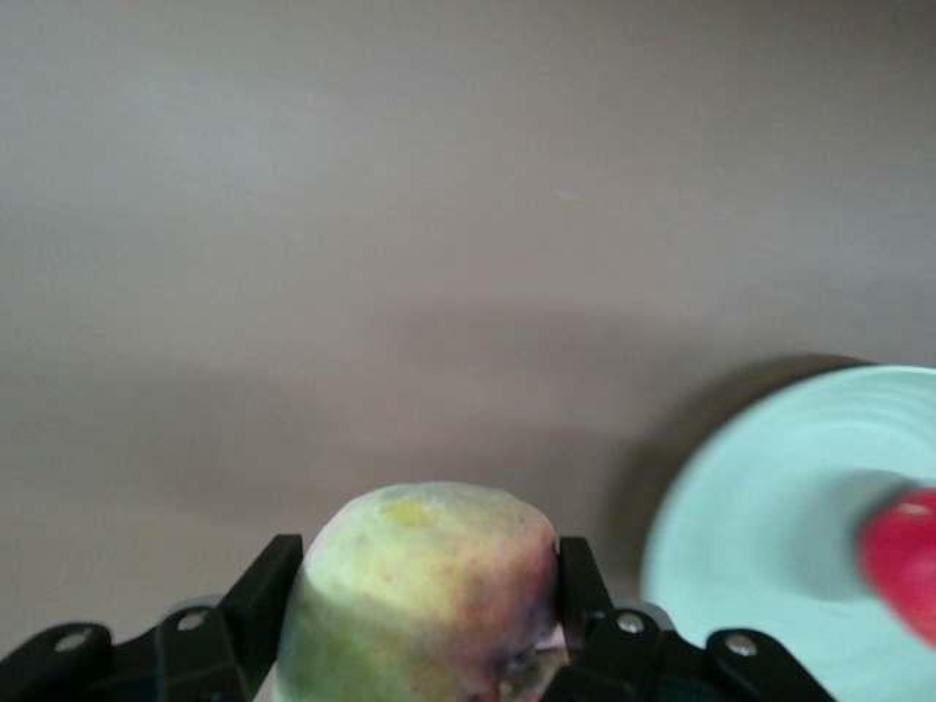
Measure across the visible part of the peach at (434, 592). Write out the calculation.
Actual size ~ 6.3 cm
Edge pixels: (291, 592), (555, 592)
Apparent size = 555 - 291 = 264 px
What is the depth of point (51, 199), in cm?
27.4
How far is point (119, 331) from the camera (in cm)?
28.8
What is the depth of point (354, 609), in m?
0.121
